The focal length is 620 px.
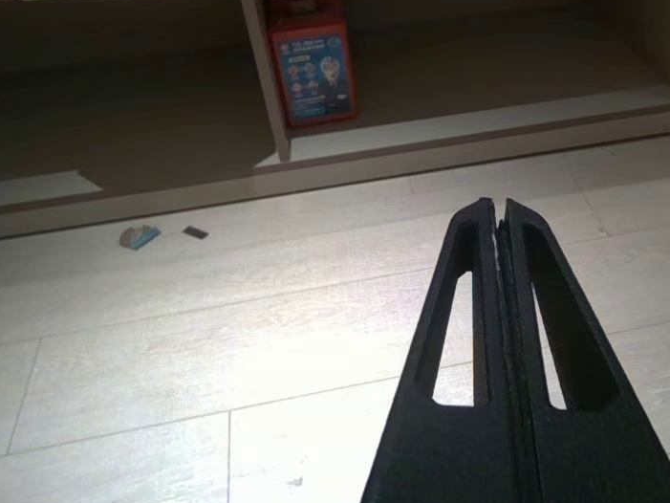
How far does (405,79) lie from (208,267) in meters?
0.561

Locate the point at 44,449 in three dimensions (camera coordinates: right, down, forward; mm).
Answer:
(-374, 260, 894)

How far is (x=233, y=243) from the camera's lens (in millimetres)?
1122

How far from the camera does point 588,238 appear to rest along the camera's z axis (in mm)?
1010

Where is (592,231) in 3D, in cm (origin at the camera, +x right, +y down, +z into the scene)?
(44.4, -3.5, 101.9)

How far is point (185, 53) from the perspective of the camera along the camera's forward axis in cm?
146.5

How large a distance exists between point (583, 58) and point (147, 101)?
0.914 m

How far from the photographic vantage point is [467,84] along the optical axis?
125.8cm

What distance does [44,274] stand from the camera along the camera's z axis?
3.714ft

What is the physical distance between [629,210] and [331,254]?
0.534m

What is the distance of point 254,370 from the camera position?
928 millimetres

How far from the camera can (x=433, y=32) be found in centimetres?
141.5

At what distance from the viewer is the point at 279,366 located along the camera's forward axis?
0.924 meters

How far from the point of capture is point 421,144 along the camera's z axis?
1146 millimetres

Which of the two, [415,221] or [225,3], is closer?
[415,221]

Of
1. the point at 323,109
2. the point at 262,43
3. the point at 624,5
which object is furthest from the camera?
the point at 624,5

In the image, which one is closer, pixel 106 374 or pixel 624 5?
pixel 106 374

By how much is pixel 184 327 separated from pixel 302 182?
0.342 metres

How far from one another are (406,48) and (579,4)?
18.26 inches

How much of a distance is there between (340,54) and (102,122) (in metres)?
0.503

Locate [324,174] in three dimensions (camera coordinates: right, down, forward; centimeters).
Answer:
(-1.3, -14.3, 117.0)

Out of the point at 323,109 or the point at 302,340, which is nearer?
the point at 302,340

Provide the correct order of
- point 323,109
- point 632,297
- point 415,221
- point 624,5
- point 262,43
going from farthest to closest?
point 624,5 → point 323,109 → point 415,221 → point 262,43 → point 632,297
